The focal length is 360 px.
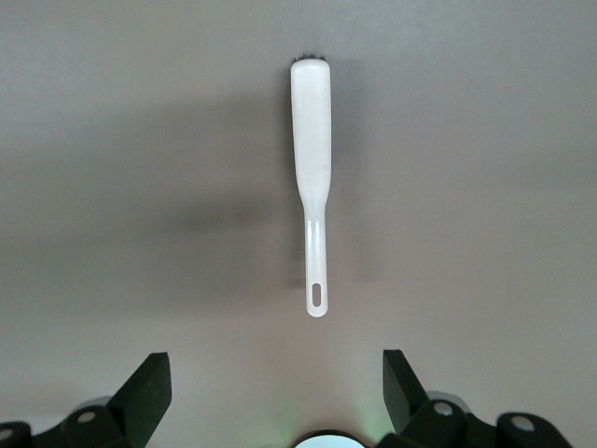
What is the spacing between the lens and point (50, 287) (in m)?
0.51

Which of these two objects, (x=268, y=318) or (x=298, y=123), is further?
(x=268, y=318)

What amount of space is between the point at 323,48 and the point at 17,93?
1.142ft

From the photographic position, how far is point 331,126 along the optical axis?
0.40 meters

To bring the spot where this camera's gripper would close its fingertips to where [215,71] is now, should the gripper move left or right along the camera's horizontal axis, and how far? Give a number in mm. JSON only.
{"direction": "left", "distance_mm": 80}

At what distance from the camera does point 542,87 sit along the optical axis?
379 millimetres

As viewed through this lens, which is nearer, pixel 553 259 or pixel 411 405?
pixel 411 405

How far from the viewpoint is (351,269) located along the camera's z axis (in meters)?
0.48

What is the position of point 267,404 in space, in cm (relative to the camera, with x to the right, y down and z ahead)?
(-5.5, 29.2, 58.7)

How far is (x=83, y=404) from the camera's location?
59.6 cm

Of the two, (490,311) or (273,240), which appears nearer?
(273,240)

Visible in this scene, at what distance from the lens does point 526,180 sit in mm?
421

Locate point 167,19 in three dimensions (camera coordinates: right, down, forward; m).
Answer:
(-0.137, -0.212, 0.367)

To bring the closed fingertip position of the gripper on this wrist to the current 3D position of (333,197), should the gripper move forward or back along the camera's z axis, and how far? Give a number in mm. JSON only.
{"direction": "forward", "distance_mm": 275}

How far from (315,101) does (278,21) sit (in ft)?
0.31

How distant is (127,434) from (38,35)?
1.479 feet

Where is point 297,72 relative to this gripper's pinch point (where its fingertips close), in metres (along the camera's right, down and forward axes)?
(0.007, -0.208, 0.186)

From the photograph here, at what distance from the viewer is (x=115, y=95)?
0.40 m

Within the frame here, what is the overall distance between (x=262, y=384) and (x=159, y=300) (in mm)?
210

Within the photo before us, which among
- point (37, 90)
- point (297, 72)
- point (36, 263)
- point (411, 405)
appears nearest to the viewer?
point (411, 405)

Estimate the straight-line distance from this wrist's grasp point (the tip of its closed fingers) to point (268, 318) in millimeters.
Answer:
364

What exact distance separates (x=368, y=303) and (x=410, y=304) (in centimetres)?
5.8

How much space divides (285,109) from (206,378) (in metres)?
0.43

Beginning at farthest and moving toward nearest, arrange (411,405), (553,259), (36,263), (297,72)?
1. (36,263)
2. (553,259)
3. (297,72)
4. (411,405)

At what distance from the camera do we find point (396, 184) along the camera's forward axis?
0.43 meters

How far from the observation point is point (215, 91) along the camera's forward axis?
0.40 meters

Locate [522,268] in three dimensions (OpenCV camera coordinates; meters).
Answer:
(0.291, 0.056, 0.469)
